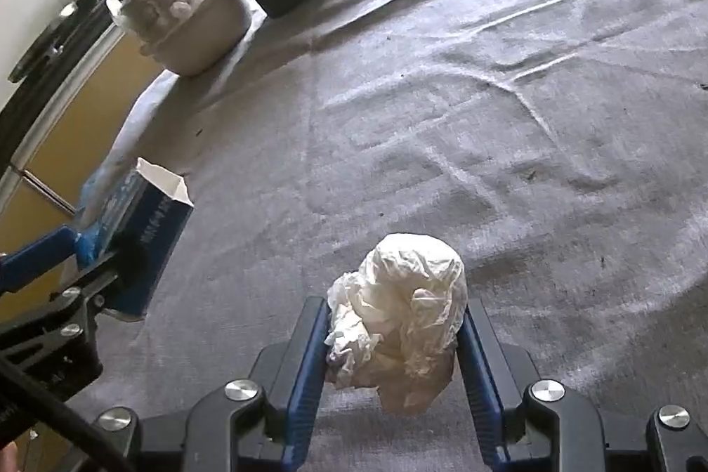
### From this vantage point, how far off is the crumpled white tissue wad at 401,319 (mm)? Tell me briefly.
106 millimetres.

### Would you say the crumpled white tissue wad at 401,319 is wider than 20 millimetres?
yes

